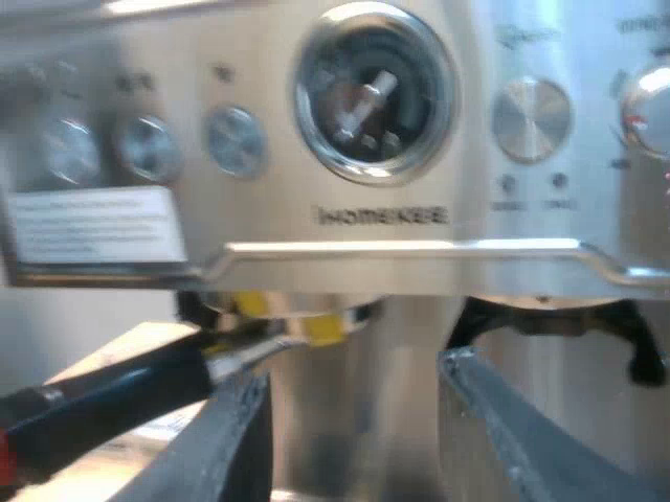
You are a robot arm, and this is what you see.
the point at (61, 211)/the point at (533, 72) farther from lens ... point at (61, 211)
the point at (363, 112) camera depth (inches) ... 7
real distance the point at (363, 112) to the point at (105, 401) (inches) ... 6
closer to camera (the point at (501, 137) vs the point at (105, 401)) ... point at (501, 137)
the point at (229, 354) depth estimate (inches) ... 11
